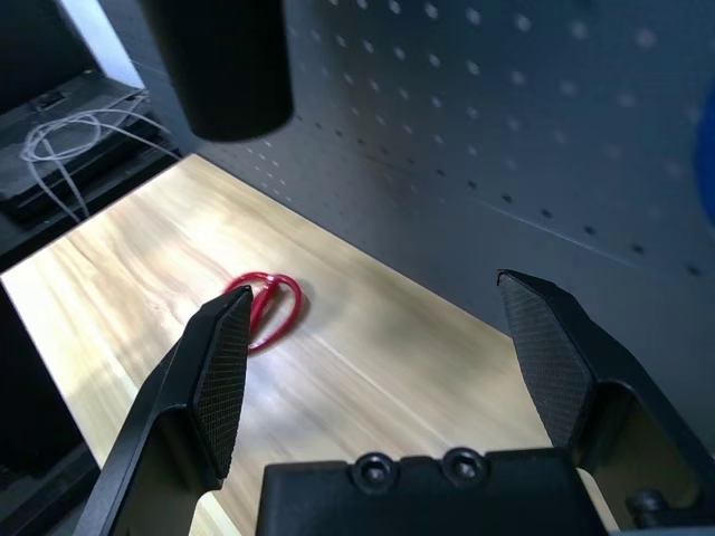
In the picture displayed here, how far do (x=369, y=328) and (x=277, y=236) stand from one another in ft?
0.514

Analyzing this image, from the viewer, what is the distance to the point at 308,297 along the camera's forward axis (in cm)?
40.1

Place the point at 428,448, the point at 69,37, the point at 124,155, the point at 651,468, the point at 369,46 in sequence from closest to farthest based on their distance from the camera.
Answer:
1. the point at 651,468
2. the point at 369,46
3. the point at 428,448
4. the point at 124,155
5. the point at 69,37

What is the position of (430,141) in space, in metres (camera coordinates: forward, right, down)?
(0.262, 0.047, -0.076)

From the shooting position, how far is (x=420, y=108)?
251 millimetres

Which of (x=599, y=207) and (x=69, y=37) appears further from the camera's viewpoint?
(x=69, y=37)

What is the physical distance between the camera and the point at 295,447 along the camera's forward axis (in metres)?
0.312

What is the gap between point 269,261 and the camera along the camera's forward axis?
439 mm

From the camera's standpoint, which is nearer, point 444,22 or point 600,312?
point 444,22

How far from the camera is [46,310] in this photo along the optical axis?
0.439m

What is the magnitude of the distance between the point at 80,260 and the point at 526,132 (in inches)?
18.65

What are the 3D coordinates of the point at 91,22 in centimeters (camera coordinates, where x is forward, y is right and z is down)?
(94.1, -56.5, -53.1)

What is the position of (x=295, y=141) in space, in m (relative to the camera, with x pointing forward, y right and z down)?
(0.379, -0.048, -0.109)

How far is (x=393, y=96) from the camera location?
10.20 inches

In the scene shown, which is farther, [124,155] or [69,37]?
[69,37]

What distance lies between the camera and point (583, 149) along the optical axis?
196 millimetres

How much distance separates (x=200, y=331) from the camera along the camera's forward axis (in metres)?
0.099

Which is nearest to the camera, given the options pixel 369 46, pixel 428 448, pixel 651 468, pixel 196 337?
pixel 651 468

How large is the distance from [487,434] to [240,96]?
0.847 ft

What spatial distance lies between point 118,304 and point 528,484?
449 mm

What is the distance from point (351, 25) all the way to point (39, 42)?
3.668ft

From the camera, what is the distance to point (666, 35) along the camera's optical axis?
0.148m

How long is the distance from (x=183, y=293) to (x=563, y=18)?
378mm
